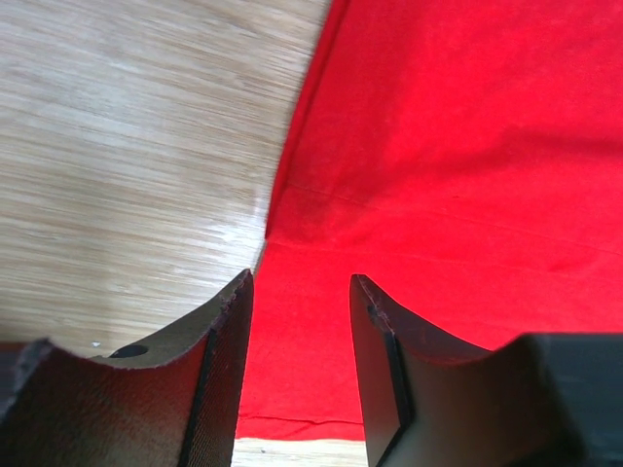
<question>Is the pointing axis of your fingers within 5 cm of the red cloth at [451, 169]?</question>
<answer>No.</answer>
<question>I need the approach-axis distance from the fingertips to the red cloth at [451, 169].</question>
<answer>Roughly 5.2 cm.</answer>
